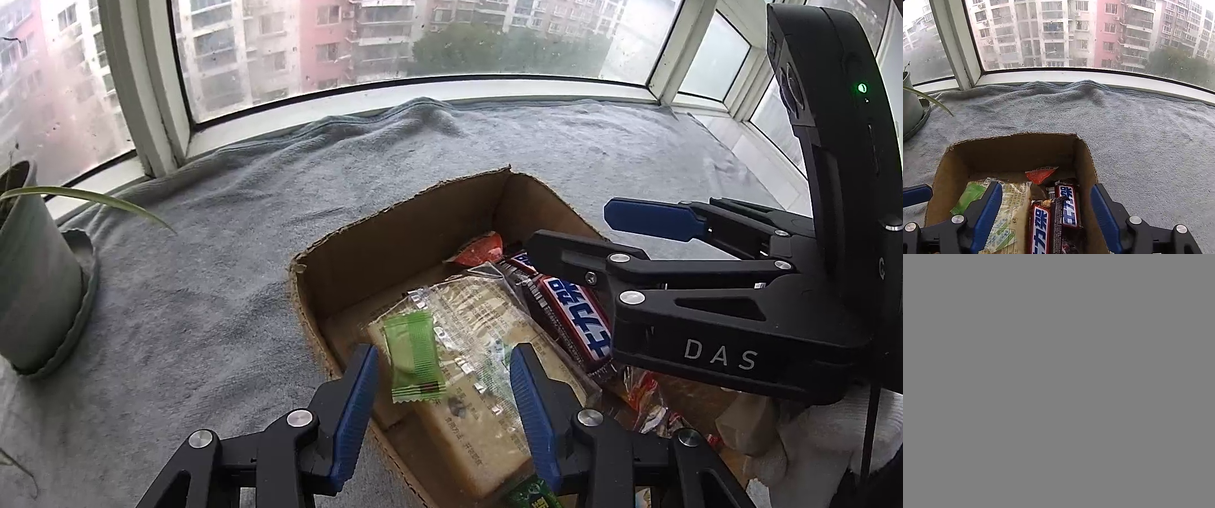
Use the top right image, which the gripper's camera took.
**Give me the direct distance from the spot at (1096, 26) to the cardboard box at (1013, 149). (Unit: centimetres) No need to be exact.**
29 cm

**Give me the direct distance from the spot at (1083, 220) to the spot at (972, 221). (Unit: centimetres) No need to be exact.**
13 cm

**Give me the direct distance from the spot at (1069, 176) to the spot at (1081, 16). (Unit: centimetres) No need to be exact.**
30 cm

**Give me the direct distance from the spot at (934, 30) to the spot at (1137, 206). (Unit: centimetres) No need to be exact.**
54 cm

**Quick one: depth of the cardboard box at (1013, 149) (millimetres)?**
198 mm

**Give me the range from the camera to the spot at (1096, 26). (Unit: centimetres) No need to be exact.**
30 cm

